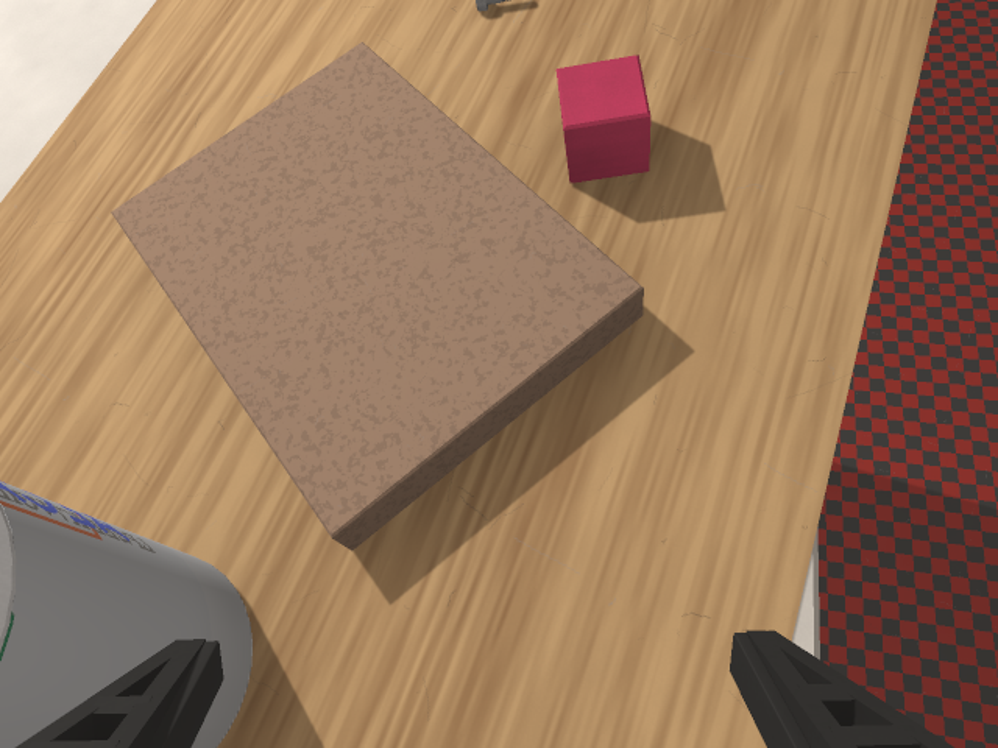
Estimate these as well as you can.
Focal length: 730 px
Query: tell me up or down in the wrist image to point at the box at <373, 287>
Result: up
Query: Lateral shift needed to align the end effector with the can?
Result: 86 mm left
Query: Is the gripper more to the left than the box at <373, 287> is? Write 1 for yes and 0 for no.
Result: 0
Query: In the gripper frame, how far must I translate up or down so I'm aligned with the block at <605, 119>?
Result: 86 mm up
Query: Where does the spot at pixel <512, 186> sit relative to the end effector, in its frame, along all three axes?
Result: 14 mm right; 62 mm up; 188 mm forward
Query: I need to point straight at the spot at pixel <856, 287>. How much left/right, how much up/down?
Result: 133 mm right; 29 mm up
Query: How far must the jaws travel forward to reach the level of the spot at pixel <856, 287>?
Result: 155 mm
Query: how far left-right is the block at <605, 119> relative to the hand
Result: 48 mm right
